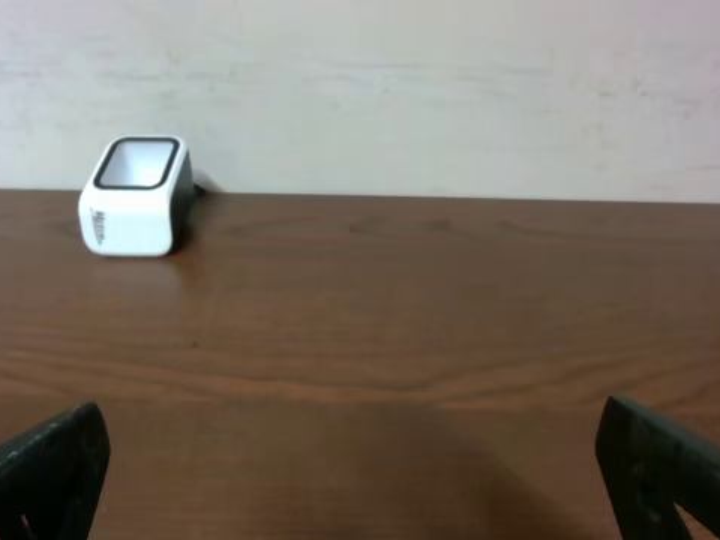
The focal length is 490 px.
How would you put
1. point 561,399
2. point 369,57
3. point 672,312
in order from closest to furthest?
point 561,399 < point 672,312 < point 369,57

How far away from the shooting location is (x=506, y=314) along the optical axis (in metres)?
0.401

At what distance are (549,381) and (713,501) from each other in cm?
28.3

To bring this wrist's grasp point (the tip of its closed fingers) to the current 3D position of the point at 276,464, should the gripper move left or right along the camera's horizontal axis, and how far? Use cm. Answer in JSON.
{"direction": "left", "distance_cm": 4.4}

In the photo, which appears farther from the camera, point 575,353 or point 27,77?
point 27,77

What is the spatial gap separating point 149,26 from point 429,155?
1.097 ft

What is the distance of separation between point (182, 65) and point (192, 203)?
0.150 meters

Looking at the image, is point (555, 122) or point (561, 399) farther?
point (555, 122)

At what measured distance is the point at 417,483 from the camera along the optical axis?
268 millimetres

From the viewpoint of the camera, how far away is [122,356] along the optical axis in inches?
13.75

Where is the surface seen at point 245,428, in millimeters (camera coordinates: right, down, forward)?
(-71, 97, 296)

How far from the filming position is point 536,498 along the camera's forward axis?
26.2 cm

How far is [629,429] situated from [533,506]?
0.201 meters

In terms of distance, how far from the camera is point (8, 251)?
472mm

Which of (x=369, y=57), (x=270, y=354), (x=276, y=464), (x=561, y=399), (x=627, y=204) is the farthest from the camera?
(x=627, y=204)

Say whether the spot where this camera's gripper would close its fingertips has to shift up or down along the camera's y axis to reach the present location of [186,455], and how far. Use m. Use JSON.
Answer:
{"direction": "down", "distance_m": 0.073}

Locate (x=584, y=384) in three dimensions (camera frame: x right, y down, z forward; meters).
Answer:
(0.152, 0.078, 0.335)

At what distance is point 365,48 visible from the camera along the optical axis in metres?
0.512

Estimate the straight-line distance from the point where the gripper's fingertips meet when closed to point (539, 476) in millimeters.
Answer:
221

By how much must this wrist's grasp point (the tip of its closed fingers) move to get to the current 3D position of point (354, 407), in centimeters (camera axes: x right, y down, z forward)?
(0.0, 5.4, 21.9)

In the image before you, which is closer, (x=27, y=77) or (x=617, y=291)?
(x=617, y=291)

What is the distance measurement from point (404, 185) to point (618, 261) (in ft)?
0.814

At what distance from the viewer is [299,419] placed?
0.999 feet

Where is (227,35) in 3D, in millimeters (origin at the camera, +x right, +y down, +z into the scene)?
(-140, -247, 504)

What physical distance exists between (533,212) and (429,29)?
0.765 feet

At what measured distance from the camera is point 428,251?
0.487 m

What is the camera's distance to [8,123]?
1.814 feet
